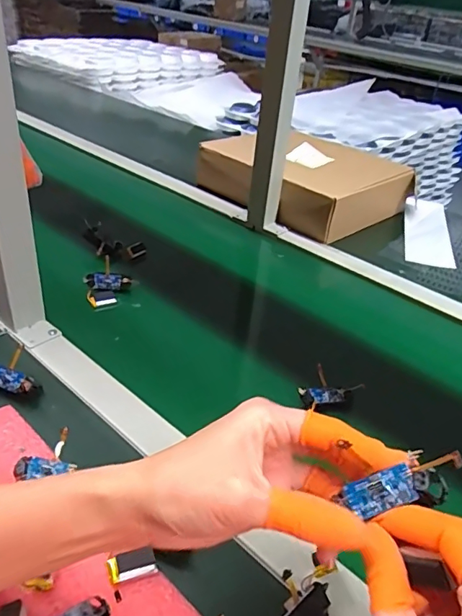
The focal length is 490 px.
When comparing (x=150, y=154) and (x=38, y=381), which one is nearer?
(x=38, y=381)

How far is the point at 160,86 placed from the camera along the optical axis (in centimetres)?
177.3

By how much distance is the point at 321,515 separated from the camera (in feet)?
0.720

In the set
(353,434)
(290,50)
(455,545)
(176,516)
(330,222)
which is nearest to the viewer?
(455,545)

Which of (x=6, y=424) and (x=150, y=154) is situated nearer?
(x=6, y=424)

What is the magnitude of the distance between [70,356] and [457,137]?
55.65 inches

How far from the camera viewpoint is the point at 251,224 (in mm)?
849

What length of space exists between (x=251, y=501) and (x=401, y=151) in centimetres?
124.2

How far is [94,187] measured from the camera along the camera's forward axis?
994 mm

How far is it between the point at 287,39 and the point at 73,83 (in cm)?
123.7

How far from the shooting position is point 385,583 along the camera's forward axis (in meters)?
0.210

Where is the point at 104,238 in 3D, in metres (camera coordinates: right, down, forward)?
(-0.182, -0.100, 0.712)

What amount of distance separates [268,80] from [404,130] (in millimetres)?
654

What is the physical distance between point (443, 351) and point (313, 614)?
0.423 m

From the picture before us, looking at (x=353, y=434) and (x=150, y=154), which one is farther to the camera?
(x=150, y=154)

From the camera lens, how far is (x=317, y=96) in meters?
1.472

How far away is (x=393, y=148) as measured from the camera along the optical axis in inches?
47.47

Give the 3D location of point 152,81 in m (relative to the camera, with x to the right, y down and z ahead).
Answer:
(-0.289, -0.832, 1.815)

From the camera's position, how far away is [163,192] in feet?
3.157

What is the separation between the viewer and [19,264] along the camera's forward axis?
0.570m

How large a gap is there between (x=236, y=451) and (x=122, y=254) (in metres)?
0.539

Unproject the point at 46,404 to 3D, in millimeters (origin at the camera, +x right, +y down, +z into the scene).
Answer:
(-175, 91, 467)

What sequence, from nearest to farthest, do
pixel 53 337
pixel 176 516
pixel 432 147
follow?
pixel 176 516 → pixel 53 337 → pixel 432 147
